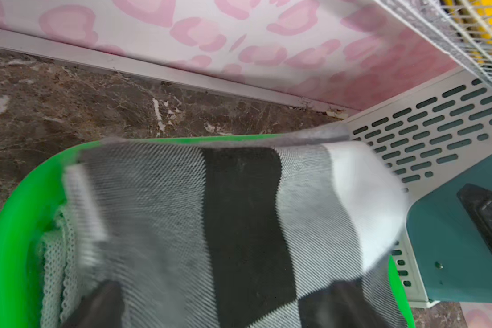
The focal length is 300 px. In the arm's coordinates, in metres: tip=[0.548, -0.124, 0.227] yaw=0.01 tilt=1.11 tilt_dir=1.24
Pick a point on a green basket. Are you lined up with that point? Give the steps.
Green basket: at (13, 259)
Where the gripper would land, going straight down: (86, 307)
Offset right in the image ~ -0.060 m
Offset up in the image ~ 0.018 m
Image right, in the arm's axes = (cos(yaw), sin(yaw)) = (cos(0.01), sin(0.01)) = (1.000, 0.010)
Image up, in the arm's axes = (-sin(yaw), cos(yaw)) = (-0.010, 1.000)
Move = offset right * image right + offset up * image up = -0.060 * (1.000, 0.010) + 0.018 * (-0.010, 1.000) = (-0.060, 0.017) m
Target = tip + move = (0.548, -0.124) + (-0.060, 0.017) = (0.488, -0.107) m
Distance to move = sqrt((-0.060)**2 + 0.017**2) = 0.062 m
Lined up (within 0.02 m)? 0.062 >= 0.02, so no
